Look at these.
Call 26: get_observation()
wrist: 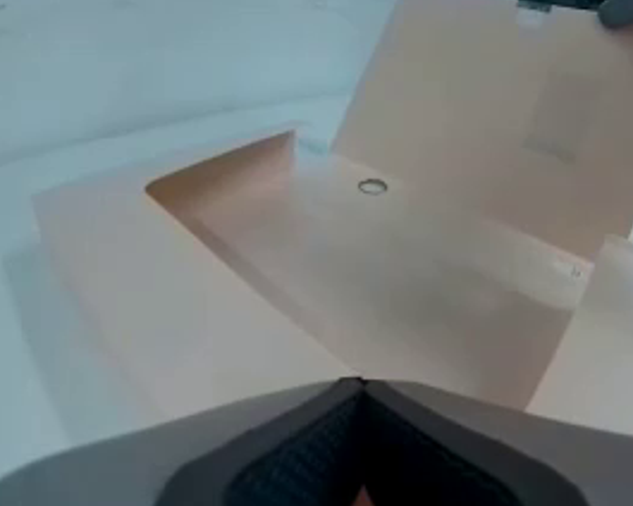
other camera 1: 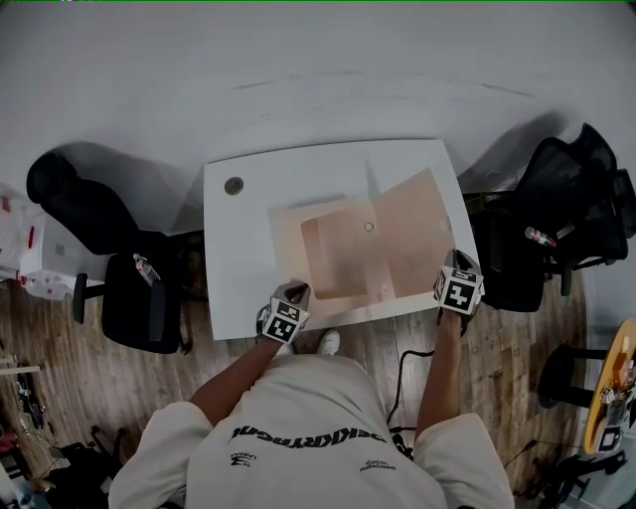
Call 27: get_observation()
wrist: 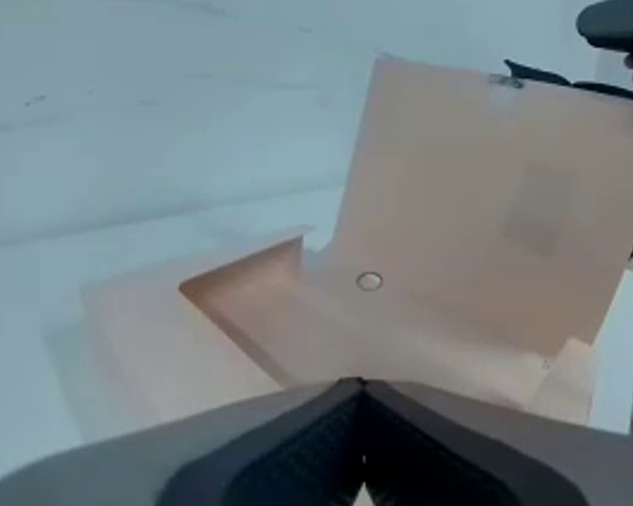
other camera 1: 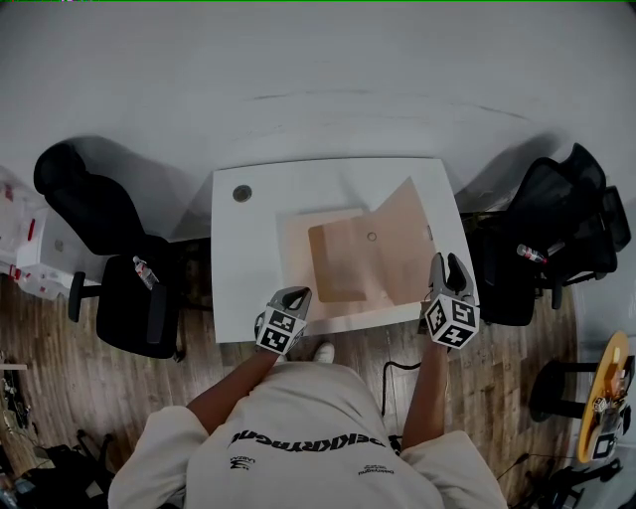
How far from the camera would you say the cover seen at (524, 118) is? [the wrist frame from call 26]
285 millimeters
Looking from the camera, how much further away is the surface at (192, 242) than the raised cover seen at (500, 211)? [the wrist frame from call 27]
155 millimeters
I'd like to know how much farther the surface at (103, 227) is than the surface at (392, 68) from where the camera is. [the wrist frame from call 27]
110 millimeters
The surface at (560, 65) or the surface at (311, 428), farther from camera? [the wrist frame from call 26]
the surface at (560, 65)
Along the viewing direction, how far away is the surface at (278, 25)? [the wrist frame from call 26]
536 millimeters
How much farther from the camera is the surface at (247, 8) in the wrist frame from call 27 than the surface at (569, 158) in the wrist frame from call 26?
232 millimeters
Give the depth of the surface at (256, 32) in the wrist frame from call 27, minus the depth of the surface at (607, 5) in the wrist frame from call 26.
318 millimeters
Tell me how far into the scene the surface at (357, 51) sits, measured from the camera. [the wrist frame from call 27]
686 millimeters
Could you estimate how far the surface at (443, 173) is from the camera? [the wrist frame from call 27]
355 millimeters
